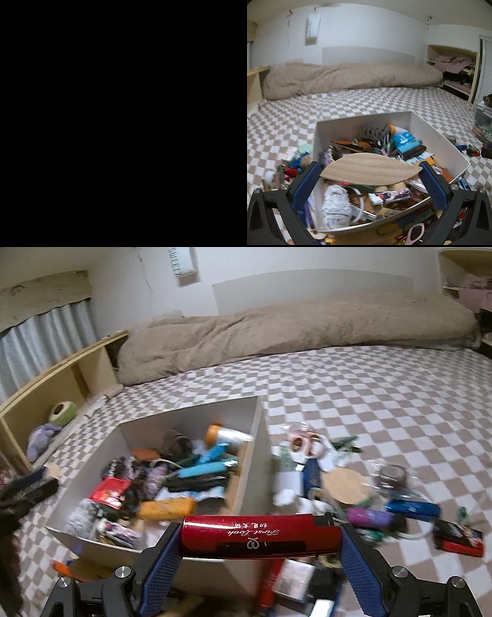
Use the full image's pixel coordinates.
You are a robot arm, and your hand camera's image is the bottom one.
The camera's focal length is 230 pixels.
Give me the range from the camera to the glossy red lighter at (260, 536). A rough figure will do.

Approx. 10 centimeters.

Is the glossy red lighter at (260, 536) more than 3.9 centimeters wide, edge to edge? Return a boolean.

False

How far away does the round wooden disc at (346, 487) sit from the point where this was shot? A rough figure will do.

Approx. 29 centimeters.

